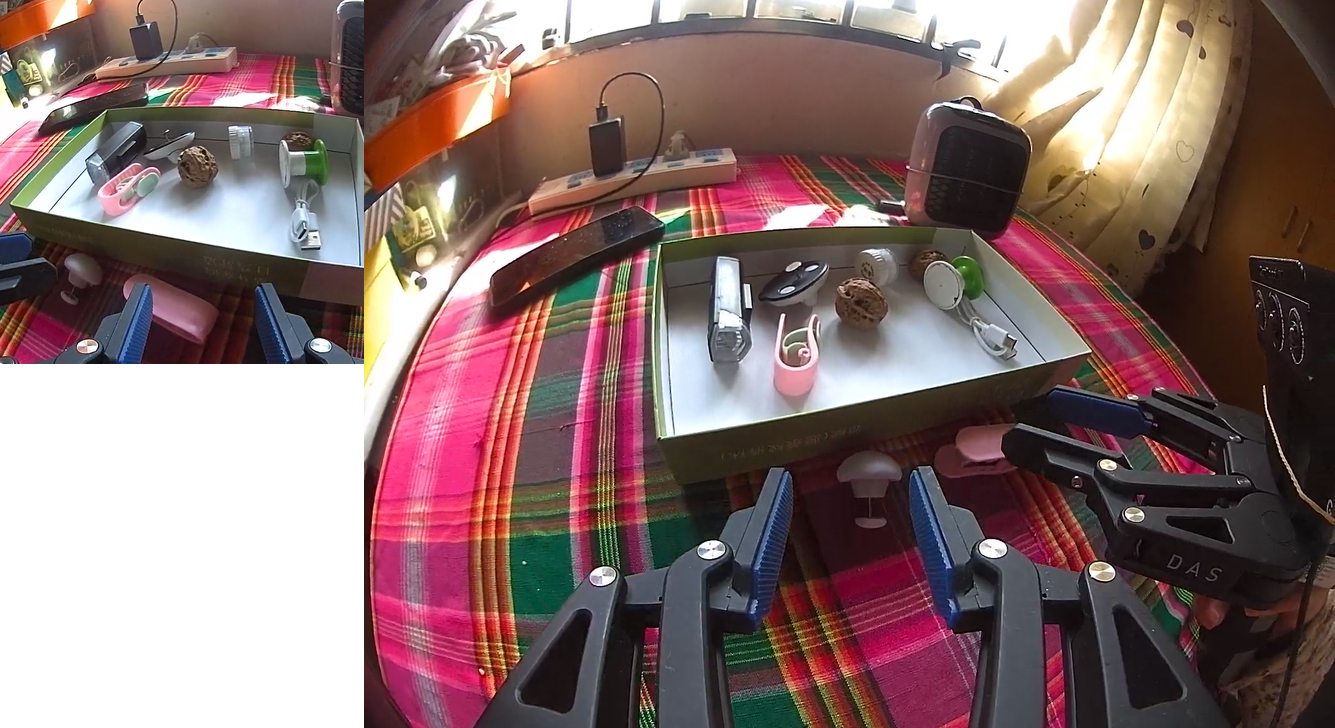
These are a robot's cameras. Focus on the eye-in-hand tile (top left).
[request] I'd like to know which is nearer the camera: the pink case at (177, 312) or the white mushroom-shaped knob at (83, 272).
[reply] The pink case
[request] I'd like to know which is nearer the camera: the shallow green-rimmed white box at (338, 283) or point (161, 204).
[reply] The shallow green-rimmed white box at (338, 283)
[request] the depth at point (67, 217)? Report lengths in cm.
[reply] Approx. 16.3 cm
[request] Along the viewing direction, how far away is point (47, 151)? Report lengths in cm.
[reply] Approx. 33.2 cm
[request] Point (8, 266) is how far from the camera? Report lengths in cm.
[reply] Approx. 11.5 cm
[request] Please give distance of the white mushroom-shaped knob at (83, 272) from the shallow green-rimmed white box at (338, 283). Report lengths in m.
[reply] Approx. 0.135 m
